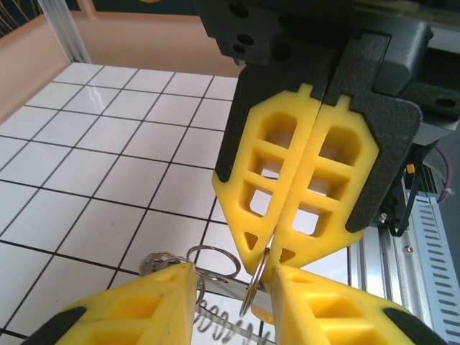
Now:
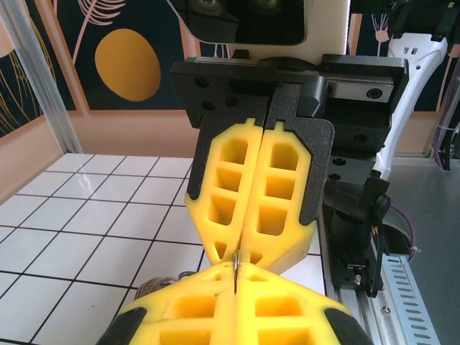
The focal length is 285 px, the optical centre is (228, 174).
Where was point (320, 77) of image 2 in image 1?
moved
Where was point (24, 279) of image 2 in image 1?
[43, 194]
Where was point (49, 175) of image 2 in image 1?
[57, 86]
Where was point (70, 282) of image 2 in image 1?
[88, 199]
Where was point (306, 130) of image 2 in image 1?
moved
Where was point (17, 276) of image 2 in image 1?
[36, 190]
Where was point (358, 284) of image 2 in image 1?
[382, 222]
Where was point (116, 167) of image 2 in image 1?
[128, 81]
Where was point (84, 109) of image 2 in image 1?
[89, 10]
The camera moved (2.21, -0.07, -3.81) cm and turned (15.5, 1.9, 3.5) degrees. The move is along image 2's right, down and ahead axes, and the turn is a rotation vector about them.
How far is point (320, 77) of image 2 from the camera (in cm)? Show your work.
In image 1: it moved, so can't triangulate
Estimated depth ≈ 11.3 cm
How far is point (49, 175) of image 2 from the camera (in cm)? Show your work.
In image 1: (57, 86)
Lens distortion: small
Corrected for the turn = (57, 86) rotated by (-15.5, -1.9, -3.5) degrees = (48, 175)
Parallax in x = 48 - 49 = -1 px, too small to triangulate
Estimated depth ≈ 73.8 cm
